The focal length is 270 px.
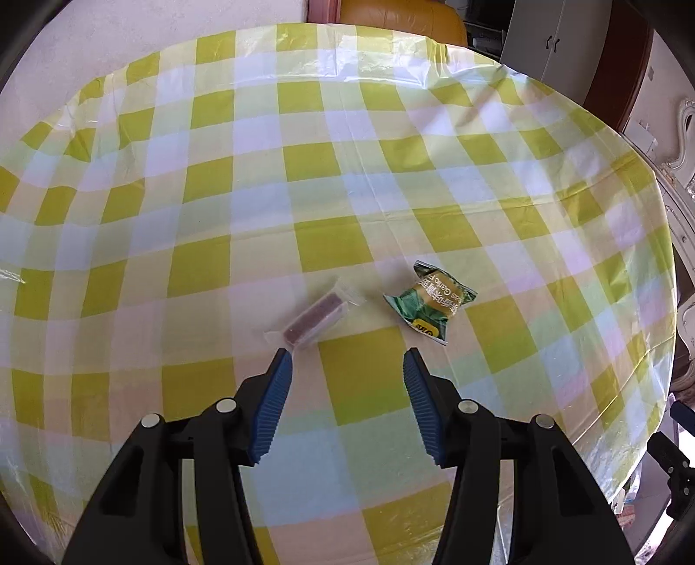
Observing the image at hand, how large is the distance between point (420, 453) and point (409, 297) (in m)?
0.101

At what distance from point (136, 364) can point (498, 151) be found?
45.2 centimetres

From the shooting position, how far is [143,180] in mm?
224

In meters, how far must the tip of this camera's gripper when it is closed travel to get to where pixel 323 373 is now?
0.037

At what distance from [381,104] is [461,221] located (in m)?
0.202

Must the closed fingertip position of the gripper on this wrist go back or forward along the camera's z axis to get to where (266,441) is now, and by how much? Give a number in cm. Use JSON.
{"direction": "back", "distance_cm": 5.7}

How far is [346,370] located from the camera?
162mm

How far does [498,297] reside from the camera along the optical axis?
0.661ft

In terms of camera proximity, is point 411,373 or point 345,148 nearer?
point 411,373

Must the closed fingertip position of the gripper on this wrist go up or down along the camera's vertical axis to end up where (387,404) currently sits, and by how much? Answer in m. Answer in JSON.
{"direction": "down", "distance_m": 0.036}

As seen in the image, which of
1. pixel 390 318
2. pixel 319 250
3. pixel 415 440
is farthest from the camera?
pixel 319 250

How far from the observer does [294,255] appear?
207 millimetres

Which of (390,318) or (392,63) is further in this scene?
(392,63)

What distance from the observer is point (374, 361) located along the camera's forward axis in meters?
0.167

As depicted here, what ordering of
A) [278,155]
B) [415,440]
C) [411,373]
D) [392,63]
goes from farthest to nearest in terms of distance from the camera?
[392,63]
[278,155]
[415,440]
[411,373]

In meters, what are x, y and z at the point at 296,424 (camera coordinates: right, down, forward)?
(-0.031, 0.080, 0.141)

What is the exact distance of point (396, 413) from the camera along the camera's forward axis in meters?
0.149

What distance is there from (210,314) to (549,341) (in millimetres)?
276

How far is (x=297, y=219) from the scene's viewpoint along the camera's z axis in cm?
22.8

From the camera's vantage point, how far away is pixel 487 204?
25.8cm

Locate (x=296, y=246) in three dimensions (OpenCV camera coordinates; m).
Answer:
(-0.042, -0.034, 0.212)

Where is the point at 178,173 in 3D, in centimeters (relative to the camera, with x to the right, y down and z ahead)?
(-19.1, -12.9, 23.6)

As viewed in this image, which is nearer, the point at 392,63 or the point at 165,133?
the point at 165,133

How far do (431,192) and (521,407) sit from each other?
0.726 feet

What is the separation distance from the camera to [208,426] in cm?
6.4

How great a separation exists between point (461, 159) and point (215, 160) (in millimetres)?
291

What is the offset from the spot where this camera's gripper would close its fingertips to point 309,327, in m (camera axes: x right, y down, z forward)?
(-0.024, -0.010, 0.033)
